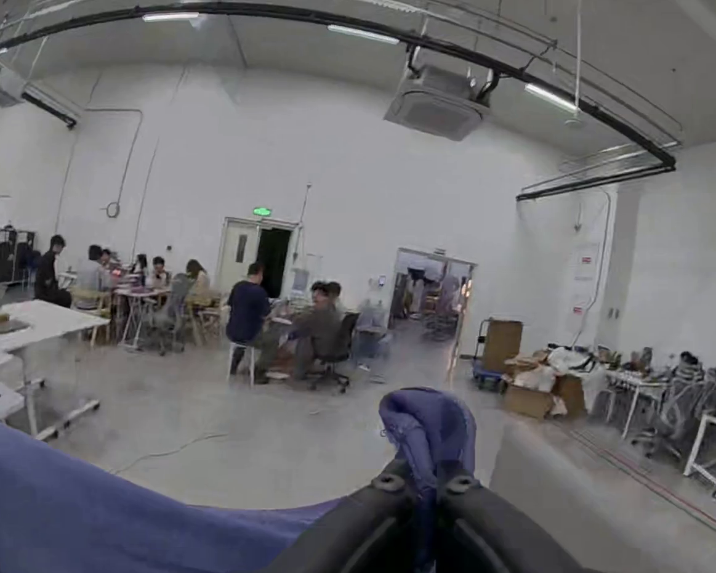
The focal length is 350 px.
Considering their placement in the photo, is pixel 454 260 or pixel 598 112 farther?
pixel 454 260

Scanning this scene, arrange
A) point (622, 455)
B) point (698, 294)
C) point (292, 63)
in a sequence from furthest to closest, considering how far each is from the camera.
point (292, 63), point (698, 294), point (622, 455)

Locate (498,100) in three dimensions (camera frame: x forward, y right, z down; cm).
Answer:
(577.2, 252.7, -363.8)

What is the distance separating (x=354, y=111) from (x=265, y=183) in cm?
226.9

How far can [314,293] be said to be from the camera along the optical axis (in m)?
4.23

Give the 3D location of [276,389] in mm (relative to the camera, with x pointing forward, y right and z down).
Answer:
(3855, -956, 1152)

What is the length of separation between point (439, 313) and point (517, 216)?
2736 millimetres

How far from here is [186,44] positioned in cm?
551.7

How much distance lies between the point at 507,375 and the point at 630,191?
5.12m

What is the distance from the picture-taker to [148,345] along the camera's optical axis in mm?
4356

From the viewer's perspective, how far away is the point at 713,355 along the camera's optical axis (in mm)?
3462

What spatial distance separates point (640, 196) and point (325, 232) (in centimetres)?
667.5

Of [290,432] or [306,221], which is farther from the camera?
[306,221]

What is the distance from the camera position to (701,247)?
399.6 centimetres

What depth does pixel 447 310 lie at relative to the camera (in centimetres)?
717.1

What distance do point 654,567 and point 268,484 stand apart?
2.23m

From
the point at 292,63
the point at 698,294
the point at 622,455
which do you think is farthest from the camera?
the point at 292,63

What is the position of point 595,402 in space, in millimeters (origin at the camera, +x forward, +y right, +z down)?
(3757, 3142, 1542)

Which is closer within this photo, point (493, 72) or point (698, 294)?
point (493, 72)

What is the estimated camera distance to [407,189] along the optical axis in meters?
6.77

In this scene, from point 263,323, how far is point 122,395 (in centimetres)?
175.0

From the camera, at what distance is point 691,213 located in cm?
424.8

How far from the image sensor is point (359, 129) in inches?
261.86
